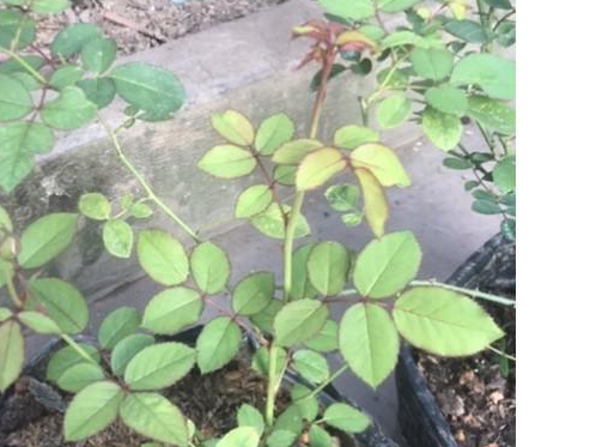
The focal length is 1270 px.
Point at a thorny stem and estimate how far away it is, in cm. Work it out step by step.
Location: (299, 193)
Edges: (285, 301), (328, 52)
Size in the image = √((328 - 285)² + (301 - 52)²) = 253 px
Actual size ≈ 16.9 cm
Depth = focal length · actual size / size in the image = 1270 · 16.9 / 253 = 84.8 cm
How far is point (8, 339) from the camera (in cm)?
85.4
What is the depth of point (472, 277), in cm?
119.6
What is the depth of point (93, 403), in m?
0.84
